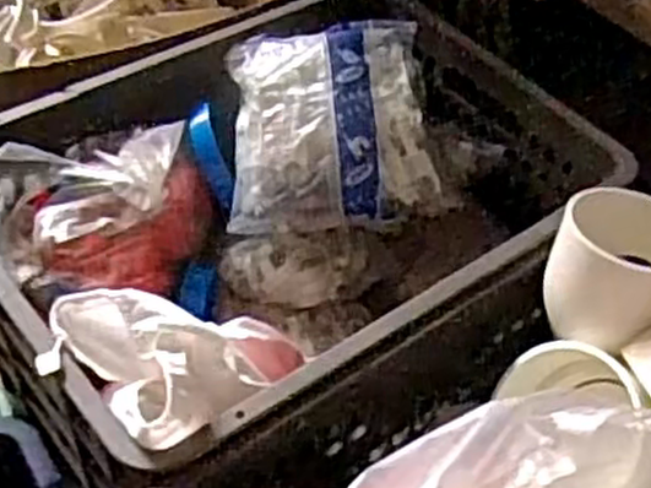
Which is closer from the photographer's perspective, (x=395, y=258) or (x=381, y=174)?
(x=381, y=174)

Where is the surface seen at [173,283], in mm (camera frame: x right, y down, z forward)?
(-128, 34, 805)

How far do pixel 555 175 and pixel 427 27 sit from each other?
0.197 m

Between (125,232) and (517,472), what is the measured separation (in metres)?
0.507

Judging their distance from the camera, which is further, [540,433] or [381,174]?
[381,174]

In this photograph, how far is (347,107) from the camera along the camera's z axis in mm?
806

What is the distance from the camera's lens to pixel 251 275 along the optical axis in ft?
2.730

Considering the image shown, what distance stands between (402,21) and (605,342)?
38.4 centimetres

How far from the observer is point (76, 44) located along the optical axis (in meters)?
0.979

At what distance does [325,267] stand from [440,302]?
0.177m

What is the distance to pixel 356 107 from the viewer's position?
0.807 metres

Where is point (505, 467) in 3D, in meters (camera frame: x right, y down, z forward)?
(0.065, 0.081, 0.345)

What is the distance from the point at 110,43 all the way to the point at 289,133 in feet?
0.851

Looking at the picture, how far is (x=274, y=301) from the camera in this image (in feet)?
2.743

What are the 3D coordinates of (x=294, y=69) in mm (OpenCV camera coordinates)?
(-27, -153, 830)

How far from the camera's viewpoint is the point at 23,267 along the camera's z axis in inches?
29.58

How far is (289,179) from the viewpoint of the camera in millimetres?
818

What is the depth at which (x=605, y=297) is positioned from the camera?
2.188 ft

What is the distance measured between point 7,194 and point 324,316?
292 millimetres

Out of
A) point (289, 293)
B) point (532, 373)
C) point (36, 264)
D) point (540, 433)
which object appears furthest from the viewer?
point (289, 293)

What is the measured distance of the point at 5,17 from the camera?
0.996m

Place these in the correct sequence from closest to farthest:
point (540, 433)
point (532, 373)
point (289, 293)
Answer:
point (540, 433)
point (532, 373)
point (289, 293)

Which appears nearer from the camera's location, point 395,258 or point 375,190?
point 375,190
